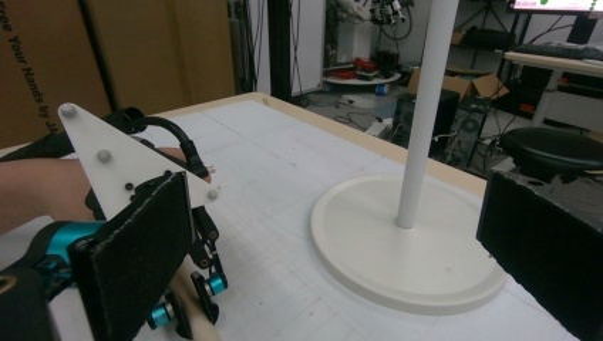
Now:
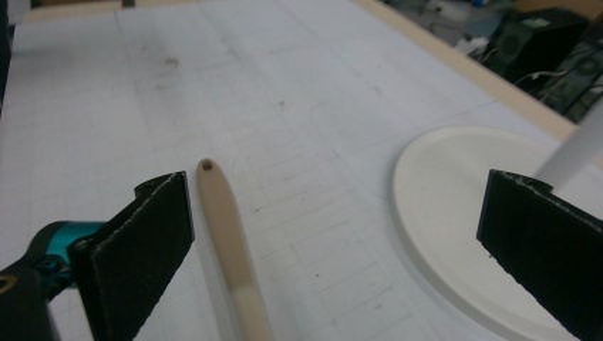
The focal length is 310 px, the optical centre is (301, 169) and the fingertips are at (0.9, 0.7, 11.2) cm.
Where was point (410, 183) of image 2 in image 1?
[323, 223]
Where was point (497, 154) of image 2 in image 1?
[387, 191]
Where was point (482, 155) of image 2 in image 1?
[376, 194]
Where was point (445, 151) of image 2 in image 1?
[348, 196]
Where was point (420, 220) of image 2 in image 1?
[334, 246]
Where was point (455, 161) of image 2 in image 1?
[357, 201]
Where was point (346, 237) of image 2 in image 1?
[280, 272]
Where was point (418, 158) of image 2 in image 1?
[328, 204]
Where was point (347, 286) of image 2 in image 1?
[285, 305]
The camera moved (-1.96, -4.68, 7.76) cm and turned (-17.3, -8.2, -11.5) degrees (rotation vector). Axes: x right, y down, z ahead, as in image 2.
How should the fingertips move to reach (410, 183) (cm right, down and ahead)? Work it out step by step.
In image 1: (323, 223)
Lens distortion: small
With the camera's turn undone = (323, 223) rotated by (17.3, 8.2, 11.5) degrees = (366, 137)
Parallax in y = 137 - 183 = -46 px
Pixels from centre = 137 - 169 = -32 px
Depth = (focal length * move down - pixels from centre * move ahead) / parallax = (310 * (-4.68) - (-32) * 7.76) / (-46) = (-1450.8 - (-248.32)) / (-46) = -1202.48 / (-46) = 26.1 cm
Right of the camera = (x - centre x) * depth / focal length = (410 - 301) * 26.1 / 310 = 9.2 cm
Down from the camera = (y - centre y) * depth / focal length = (183 - 169) * 26.1 / 310 = 1.2 cm
Offset = (right, down, depth) - fingertips = (9.2, 1.2, 26.1) - (0.9, 0.7, 11.2) = (8.3, 0.5, 14.9) cm
Between the fingers? no
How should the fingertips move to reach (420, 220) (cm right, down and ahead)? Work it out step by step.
In image 1: (334, 246)
Lens distortion: small
With the camera's turn undone = (334, 246) rotated by (17.3, 8.2, 11.5) degrees = (371, 161)
Parallax in y = 161 - 220 = -59 px
Pixels from centre = 161 - 169 = -8 px
Depth = (focal length * move down - pixels from centre * move ahead) / parallax = (310 * (-4.68) - (-8) * 7.76) / (-59) = (-1450.8 - (-62.08)) / (-59) = -1388.72 / (-59) = 23.5 cm
Right of the camera = (x - centre x) * depth / focal length = (420 - 301) * 23.5 / 310 = 9.0 cm
Down from the camera = (y - centre y) * depth / focal length = (220 - 169) * 23.5 / 310 = 3.9 cm
Offset = (right, down, depth) - fingertips = (9.0, 3.9, 23.5) - (0.9, 0.7, 11.2) = (8.1, 3.2, 12.3) cm
Between the fingers? no
